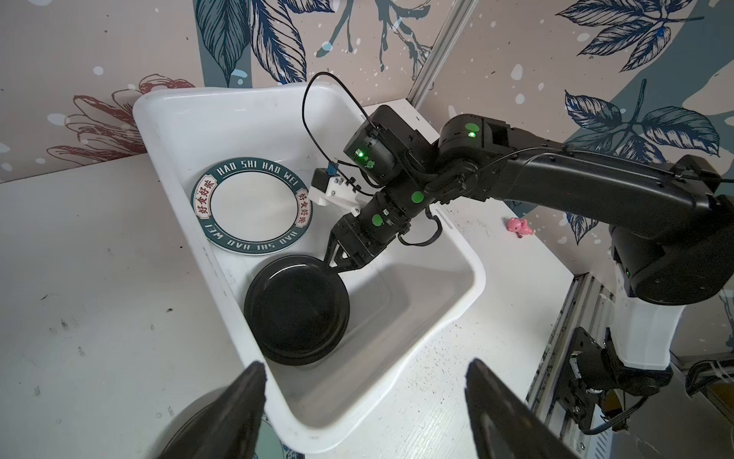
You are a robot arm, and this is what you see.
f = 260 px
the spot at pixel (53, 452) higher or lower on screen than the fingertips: lower
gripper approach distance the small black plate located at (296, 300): 23.9 cm
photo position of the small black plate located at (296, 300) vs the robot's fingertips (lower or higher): higher
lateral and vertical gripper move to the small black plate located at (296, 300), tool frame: 9.9 cm left, 18.3 cm down
